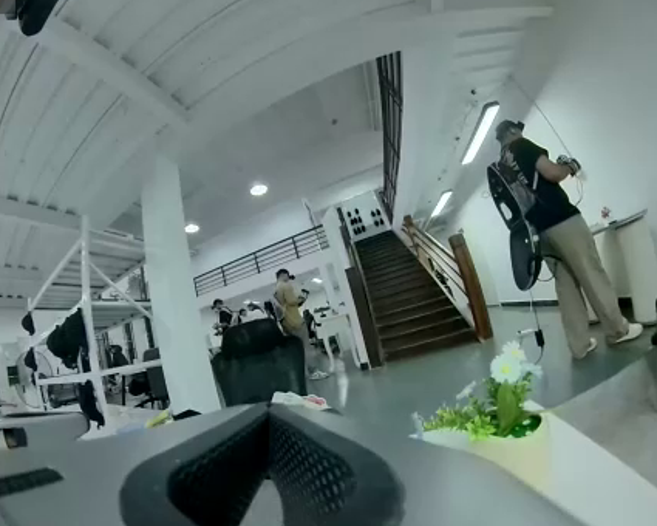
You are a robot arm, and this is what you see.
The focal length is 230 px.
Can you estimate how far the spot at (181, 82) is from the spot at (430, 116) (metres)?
2.54
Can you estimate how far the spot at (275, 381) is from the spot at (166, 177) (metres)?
1.78
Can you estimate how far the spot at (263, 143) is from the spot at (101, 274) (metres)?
5.47
